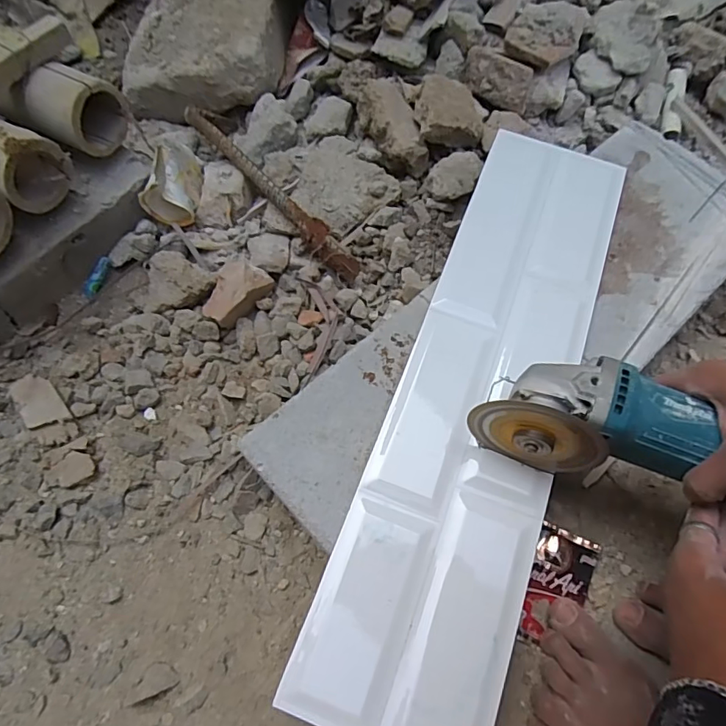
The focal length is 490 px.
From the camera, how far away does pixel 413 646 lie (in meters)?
0.342

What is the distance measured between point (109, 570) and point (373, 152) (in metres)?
0.526

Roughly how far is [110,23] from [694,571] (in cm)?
102.7

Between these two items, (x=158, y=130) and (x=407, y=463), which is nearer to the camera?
(x=407, y=463)

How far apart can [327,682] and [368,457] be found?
16.8 centimetres

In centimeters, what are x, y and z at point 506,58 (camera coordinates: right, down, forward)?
(17.0, -35.8, 60.1)

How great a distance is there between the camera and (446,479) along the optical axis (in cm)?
39.9

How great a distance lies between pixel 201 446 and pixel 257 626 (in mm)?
179

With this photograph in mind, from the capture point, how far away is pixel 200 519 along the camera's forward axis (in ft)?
1.490

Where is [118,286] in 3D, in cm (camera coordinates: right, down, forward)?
(-29.4, -9.1, 59.0)

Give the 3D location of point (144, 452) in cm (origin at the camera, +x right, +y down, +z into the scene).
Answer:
(-22.1, 9.1, 48.6)

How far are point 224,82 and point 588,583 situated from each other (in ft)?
2.268

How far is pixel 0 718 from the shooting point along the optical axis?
36.1 cm

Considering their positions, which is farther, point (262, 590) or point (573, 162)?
point (573, 162)

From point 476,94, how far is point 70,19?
2.091ft

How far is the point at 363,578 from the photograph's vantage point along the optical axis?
1.184 feet

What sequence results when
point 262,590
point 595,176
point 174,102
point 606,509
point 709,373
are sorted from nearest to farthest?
point 709,373 → point 262,590 → point 606,509 → point 595,176 → point 174,102

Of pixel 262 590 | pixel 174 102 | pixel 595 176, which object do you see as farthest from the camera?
pixel 174 102

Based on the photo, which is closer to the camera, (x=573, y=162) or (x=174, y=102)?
(x=573, y=162)

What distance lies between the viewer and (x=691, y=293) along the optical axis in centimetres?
50.1

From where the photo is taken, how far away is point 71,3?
2.571ft

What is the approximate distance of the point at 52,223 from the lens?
0.542m

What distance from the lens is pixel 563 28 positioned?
23.98 inches
